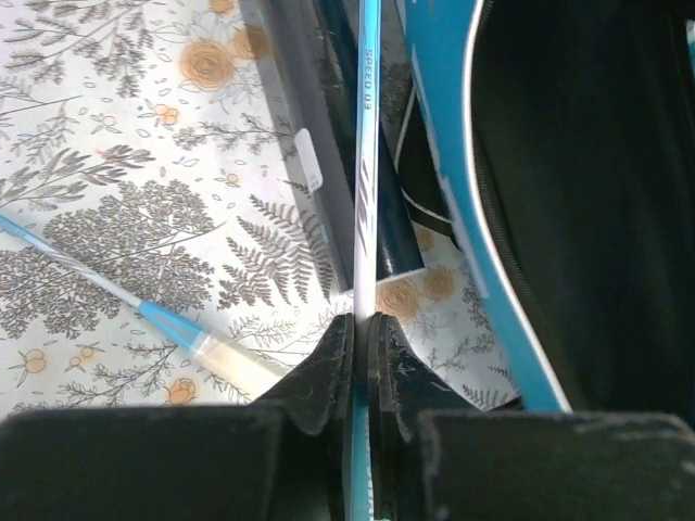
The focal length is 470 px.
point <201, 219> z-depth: 0.353 m
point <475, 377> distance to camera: 0.388 m
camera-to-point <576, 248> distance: 0.316 m
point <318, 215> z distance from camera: 0.344 m
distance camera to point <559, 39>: 0.309 m
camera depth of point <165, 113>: 0.358 m
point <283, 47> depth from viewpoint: 0.341 m
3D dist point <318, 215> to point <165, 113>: 0.140 m
